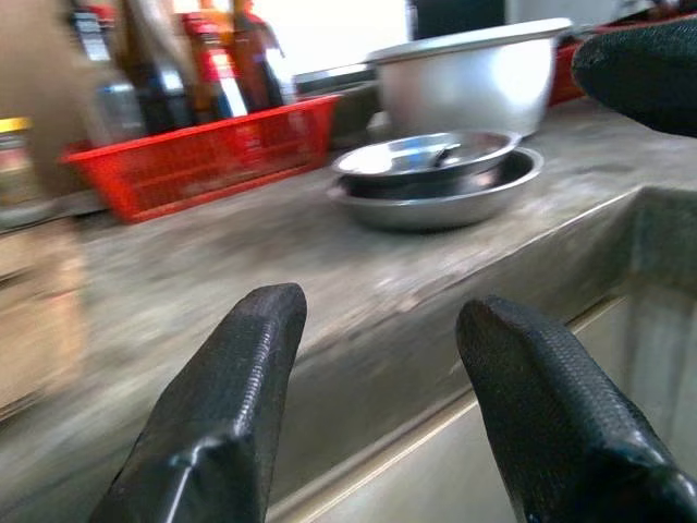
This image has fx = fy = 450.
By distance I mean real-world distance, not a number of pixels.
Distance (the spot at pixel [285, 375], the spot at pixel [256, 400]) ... 0.022 meters
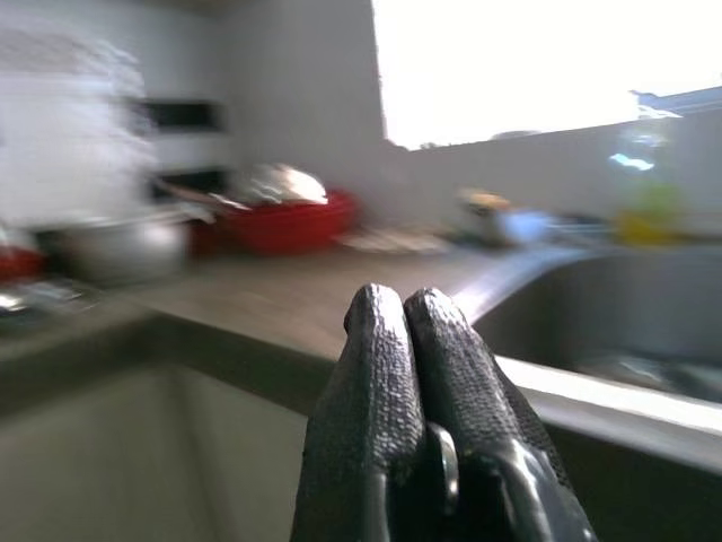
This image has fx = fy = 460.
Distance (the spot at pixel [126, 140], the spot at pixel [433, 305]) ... 1.279 meters
